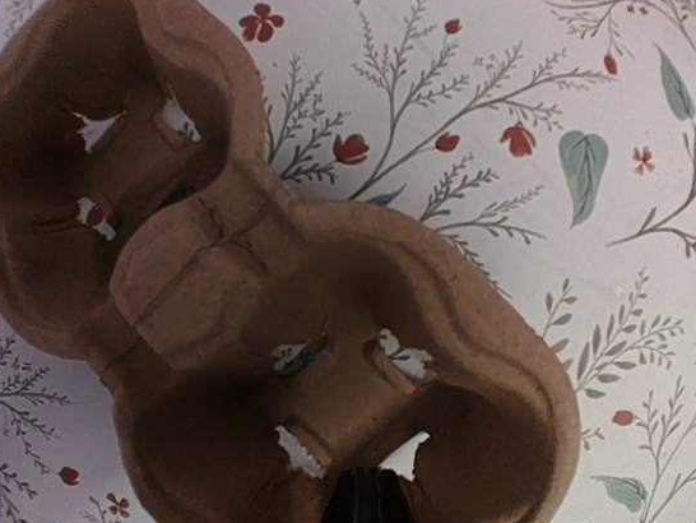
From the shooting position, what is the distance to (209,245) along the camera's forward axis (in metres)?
0.09

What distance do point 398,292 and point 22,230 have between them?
0.412ft

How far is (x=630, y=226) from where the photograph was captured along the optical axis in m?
0.13

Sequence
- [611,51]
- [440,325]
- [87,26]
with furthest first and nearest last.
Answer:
[611,51], [87,26], [440,325]

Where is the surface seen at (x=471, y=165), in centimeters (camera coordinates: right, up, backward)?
(3.9, 3.1, -13.3)

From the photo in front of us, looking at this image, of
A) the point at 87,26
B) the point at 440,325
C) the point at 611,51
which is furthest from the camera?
the point at 611,51

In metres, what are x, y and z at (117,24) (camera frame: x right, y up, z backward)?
(-0.072, 0.074, -0.109)

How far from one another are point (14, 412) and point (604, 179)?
0.840 ft

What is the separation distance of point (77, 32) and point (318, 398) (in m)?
0.14

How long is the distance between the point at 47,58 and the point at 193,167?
0.07m

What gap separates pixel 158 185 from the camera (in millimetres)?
140

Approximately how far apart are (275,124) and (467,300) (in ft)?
0.29

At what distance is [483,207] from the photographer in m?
0.13

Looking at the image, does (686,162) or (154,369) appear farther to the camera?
(686,162)

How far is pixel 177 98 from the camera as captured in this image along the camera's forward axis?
12.4 centimetres

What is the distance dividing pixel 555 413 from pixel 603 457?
7.3cm

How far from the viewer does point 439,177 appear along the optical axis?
0.13 metres

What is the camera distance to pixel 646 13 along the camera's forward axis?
12.8 centimetres

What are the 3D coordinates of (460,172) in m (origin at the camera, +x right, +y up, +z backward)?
(0.036, 0.028, -0.133)

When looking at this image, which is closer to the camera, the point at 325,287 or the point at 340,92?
the point at 325,287

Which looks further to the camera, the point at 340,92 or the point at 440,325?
the point at 340,92

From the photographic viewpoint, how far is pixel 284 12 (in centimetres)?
13.9

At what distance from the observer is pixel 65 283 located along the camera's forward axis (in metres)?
0.12
